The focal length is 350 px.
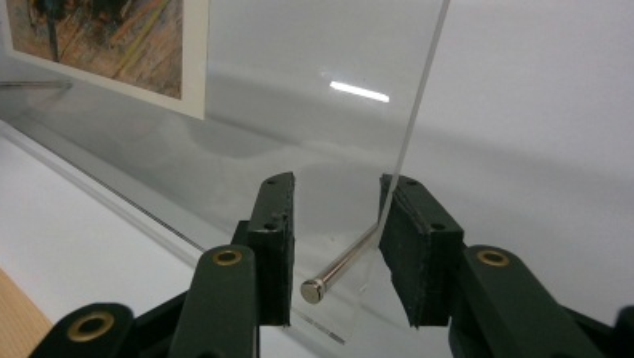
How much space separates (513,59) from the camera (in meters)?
0.207

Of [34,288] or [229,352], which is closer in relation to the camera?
[229,352]

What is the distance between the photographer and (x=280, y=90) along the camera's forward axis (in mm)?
220

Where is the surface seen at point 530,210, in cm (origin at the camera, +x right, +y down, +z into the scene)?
(9.2, 1.3, 15.1)

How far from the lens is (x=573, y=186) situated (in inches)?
6.05

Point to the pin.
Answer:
(338, 267)

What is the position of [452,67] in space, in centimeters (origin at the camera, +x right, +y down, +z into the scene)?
(8.2, -6.8, 21.3)

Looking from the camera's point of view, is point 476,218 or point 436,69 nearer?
point 476,218

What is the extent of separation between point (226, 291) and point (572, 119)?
0.189m

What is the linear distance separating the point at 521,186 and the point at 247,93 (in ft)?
0.545

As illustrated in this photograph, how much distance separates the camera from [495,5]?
0.791 ft

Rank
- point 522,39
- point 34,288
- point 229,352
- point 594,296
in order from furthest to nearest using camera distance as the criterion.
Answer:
point 522,39
point 34,288
point 594,296
point 229,352

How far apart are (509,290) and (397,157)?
12.2 centimetres

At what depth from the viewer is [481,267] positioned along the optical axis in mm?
67

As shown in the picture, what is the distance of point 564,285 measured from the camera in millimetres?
131

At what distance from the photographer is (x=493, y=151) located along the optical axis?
172 mm

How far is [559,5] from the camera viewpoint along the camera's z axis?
0.227 meters

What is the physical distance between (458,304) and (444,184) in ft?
0.338
